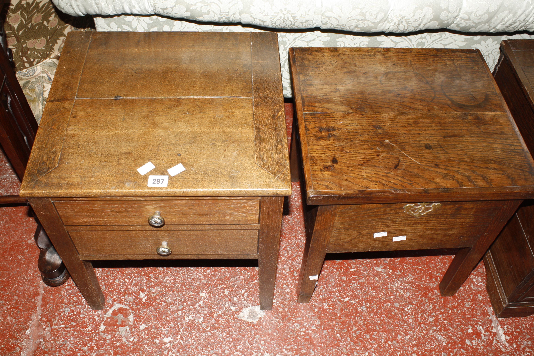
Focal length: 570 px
does point (255, 157) sit further than 200 centimetres away from the lens
Reply YES or NO.
NO

Let me know the depth of the tapered table leg located at (69, 252).
111 centimetres

What's the spatial distance between the tapered table leg located at (69, 252) and the wooden bedside stand located at (165, 132)?
31 centimetres

